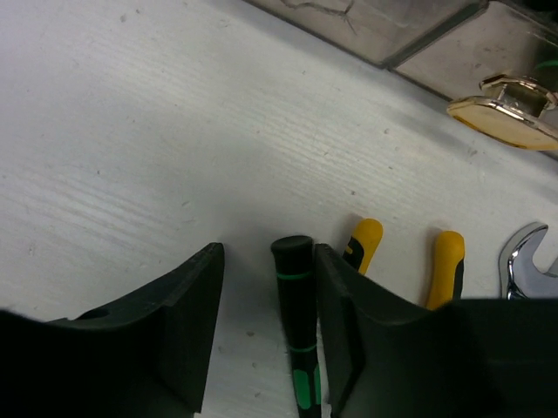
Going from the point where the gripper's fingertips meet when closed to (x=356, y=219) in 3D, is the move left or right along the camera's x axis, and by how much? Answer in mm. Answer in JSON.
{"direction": "right", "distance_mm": 39}

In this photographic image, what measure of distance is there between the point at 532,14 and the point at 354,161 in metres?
0.077

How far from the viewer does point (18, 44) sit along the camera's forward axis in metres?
0.125

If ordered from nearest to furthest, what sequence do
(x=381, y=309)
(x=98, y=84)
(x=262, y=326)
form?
(x=381, y=309), (x=98, y=84), (x=262, y=326)

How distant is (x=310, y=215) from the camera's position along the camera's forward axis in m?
0.149

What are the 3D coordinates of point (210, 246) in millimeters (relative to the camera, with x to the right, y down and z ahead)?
(-29, 13, 141)

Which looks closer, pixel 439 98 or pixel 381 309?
pixel 381 309

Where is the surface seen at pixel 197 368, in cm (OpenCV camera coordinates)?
(-2.7, 5.0, 10.8)

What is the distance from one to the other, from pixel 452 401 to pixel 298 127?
121 mm

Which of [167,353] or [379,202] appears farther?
[379,202]

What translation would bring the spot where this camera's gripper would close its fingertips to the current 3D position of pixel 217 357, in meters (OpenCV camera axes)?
(-0.023, 0.048, 0.002)

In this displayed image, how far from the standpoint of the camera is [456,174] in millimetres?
155

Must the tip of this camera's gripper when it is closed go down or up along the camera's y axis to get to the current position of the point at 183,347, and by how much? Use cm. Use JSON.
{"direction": "down", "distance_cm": 2.0}

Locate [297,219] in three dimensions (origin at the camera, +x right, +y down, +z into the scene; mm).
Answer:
(7, 3, 148)

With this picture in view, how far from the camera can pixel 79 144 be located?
0.132m

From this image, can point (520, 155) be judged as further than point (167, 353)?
Yes

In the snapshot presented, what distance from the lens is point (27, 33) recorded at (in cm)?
12.5

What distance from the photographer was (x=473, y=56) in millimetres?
105

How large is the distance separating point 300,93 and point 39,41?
10.0 centimetres

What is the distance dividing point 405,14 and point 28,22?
13.3 cm

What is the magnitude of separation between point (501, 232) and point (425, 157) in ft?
0.181

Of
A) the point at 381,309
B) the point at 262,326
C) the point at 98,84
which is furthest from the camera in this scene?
the point at 262,326

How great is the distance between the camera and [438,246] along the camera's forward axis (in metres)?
0.153

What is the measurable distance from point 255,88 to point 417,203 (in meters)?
0.087

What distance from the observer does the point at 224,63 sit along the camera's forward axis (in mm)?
135

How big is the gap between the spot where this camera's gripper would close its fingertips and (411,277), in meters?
0.069

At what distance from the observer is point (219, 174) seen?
0.141 meters
